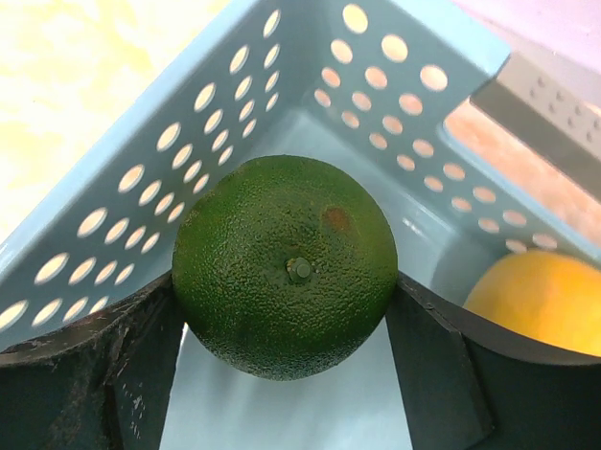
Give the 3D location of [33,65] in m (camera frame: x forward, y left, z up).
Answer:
(0.168, 0.121, 0.072)

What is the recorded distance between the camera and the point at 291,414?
15.8 centimetres

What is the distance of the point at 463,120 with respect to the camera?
18.9 centimetres

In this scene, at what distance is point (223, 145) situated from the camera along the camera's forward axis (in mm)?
139

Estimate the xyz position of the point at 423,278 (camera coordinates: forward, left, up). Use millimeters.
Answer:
(172, -56, -24)

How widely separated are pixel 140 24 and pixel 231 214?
0.13m

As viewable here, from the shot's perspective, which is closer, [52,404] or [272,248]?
[52,404]

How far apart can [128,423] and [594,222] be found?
8.72 inches

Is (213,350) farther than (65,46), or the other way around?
(65,46)

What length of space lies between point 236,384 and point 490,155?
0.533ft

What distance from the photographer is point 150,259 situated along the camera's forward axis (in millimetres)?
152

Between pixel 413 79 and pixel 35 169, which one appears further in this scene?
pixel 35 169

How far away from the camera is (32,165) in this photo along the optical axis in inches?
6.38

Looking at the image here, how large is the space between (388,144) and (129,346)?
4.65 inches

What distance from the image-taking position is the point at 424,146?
0.462ft

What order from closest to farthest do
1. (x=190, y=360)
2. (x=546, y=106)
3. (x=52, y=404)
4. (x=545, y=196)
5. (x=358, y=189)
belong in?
(x=52, y=404) → (x=546, y=106) → (x=358, y=189) → (x=190, y=360) → (x=545, y=196)

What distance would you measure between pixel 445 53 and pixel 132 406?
124mm

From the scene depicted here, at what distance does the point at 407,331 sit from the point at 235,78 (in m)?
0.10

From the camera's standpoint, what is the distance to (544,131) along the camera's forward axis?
0.336ft

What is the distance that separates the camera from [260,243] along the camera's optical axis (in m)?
0.11

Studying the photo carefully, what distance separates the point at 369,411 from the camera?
6.38 inches

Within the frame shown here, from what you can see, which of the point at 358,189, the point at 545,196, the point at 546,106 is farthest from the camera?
the point at 545,196

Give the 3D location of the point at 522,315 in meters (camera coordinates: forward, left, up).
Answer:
(0.128, -0.076, -0.031)
